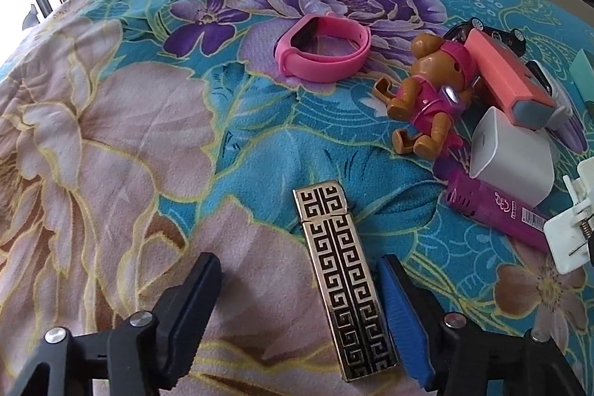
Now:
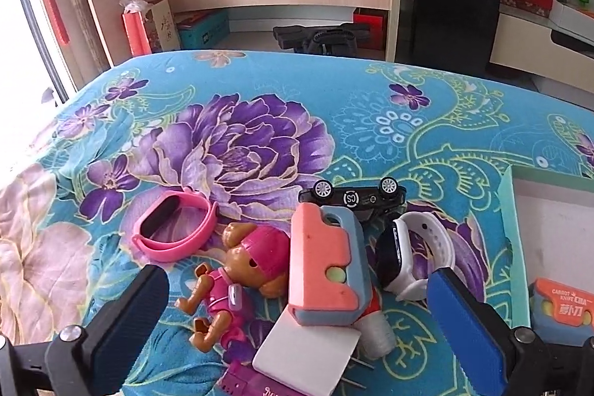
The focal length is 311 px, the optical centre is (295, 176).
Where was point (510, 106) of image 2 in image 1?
[558, 15]
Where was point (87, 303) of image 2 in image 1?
[218, 140]
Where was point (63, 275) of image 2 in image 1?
[161, 116]
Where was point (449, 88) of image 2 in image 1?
out of view
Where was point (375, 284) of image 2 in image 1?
hidden
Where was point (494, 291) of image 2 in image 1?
[588, 138]
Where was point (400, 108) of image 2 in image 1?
out of view
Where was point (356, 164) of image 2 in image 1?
hidden
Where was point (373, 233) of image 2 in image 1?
hidden
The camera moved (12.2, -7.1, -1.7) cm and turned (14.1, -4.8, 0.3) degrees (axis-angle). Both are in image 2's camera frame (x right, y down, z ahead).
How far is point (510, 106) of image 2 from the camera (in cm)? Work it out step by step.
In image 1: (558, 15)
Lens distortion: too large to triangulate
Estimated depth ≈ 28.8 cm
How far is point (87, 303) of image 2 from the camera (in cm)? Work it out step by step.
In image 1: (218, 140)
Lens distortion: too large to triangulate
Estimated depth ≈ 17.1 cm
